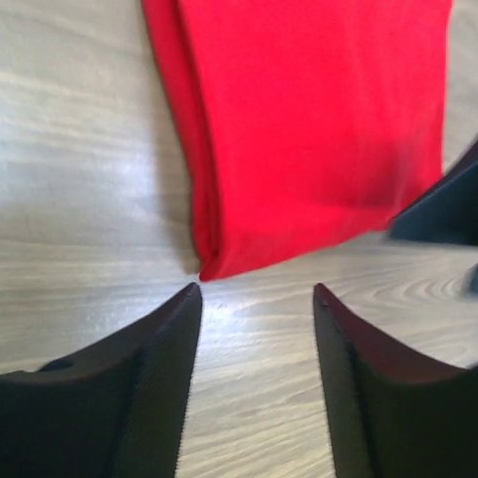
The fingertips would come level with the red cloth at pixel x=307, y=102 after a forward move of 16.1 centimeters.
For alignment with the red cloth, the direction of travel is right.
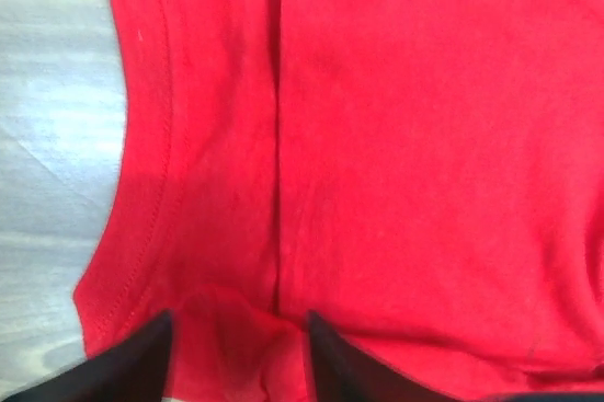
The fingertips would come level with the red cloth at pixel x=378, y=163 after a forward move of 6.2 centimeters.
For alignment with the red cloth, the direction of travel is right.
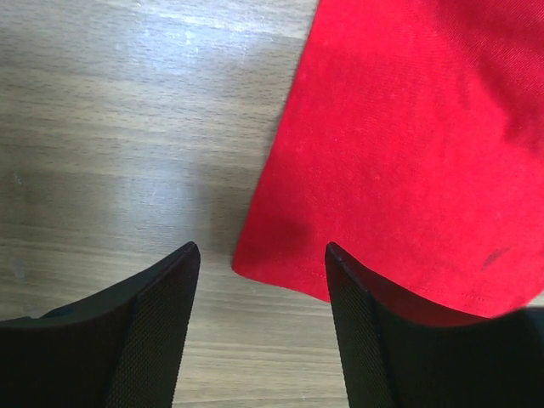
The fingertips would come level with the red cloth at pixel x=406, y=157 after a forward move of 3.7 centimeters.
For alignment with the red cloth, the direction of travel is right.
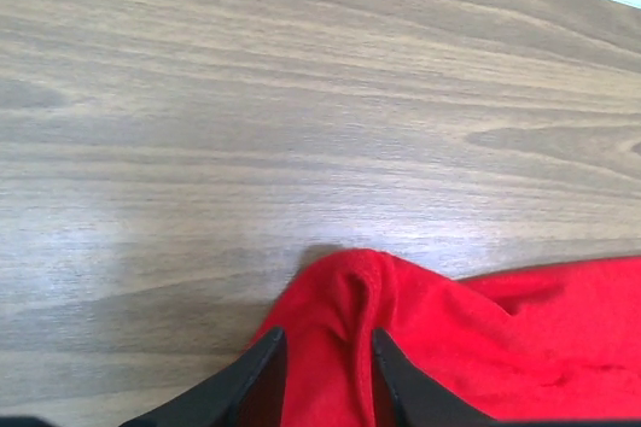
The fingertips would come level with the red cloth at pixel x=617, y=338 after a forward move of 4.5 centimeters.
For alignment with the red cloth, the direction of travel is right.
